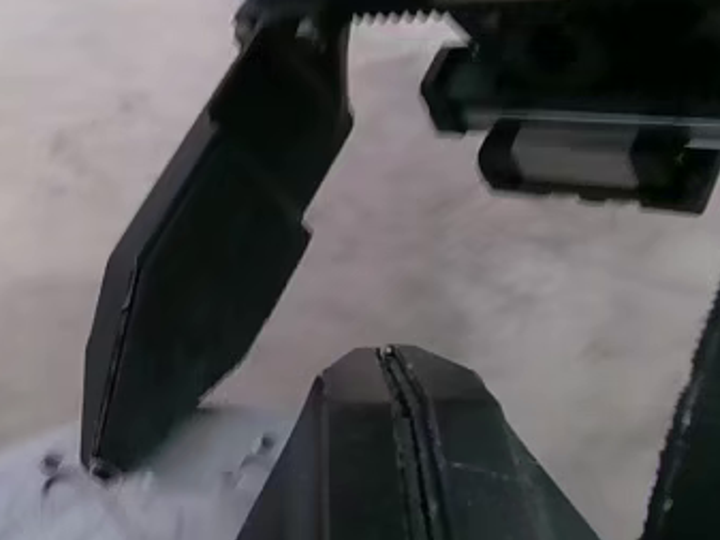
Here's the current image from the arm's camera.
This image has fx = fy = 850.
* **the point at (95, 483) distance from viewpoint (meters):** 0.109
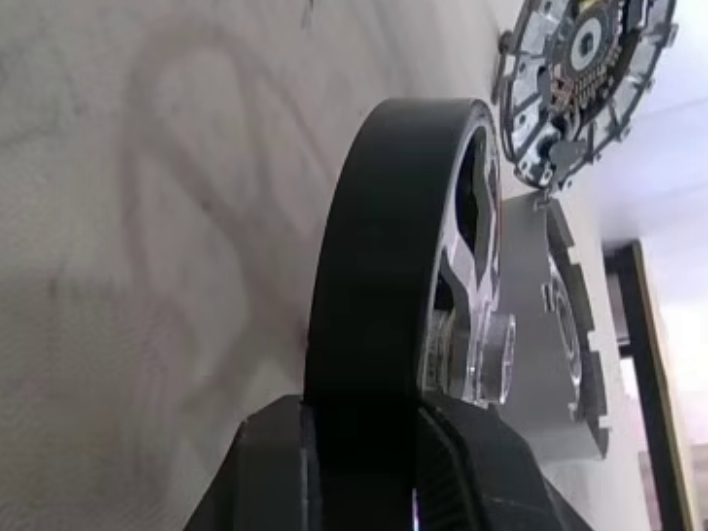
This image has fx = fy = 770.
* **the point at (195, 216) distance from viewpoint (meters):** 0.124
